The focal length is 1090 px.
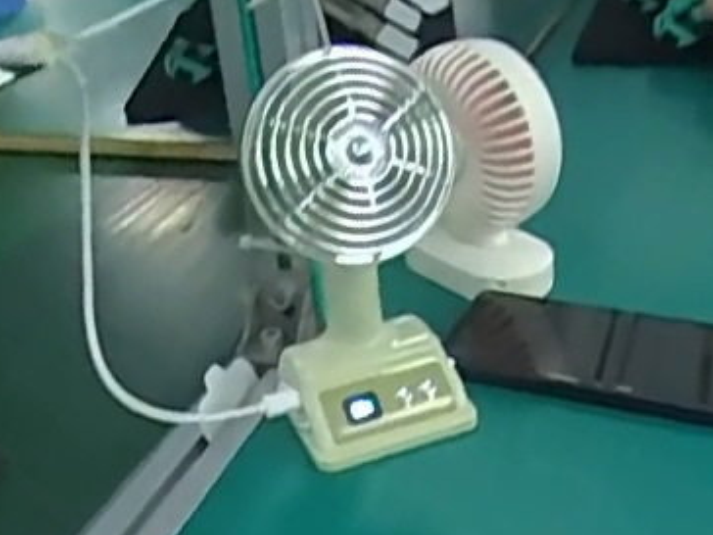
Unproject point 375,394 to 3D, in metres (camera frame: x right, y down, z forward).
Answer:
(0.009, 0.061, 0.523)

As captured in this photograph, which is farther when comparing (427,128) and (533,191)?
(533,191)

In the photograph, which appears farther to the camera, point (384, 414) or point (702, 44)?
point (702, 44)

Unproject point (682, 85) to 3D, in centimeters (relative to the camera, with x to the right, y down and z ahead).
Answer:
(31.1, -17.3, 104.1)

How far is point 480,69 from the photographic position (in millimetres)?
592

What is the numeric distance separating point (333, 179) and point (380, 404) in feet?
0.390

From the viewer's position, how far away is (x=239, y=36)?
555mm

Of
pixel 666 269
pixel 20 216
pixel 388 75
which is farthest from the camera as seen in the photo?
pixel 666 269

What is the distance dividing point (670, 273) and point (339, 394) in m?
0.680

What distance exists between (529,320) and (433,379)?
4.90 inches

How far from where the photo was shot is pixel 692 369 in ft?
2.593

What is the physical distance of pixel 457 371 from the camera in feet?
1.793

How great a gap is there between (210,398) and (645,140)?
62.1cm

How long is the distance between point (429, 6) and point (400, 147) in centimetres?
75.8

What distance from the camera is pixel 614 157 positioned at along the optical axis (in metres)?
1.060

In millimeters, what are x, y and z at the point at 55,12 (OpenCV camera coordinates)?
(-462, -392, 1683)

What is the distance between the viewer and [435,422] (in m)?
0.525

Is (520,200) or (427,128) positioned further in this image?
(520,200)

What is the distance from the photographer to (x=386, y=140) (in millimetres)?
470

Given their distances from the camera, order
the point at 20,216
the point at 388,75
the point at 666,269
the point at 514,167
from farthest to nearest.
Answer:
the point at 666,269 → the point at 20,216 → the point at 514,167 → the point at 388,75

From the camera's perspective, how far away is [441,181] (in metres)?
0.489

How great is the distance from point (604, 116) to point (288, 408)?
2.055 ft

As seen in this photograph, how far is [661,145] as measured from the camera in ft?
3.389
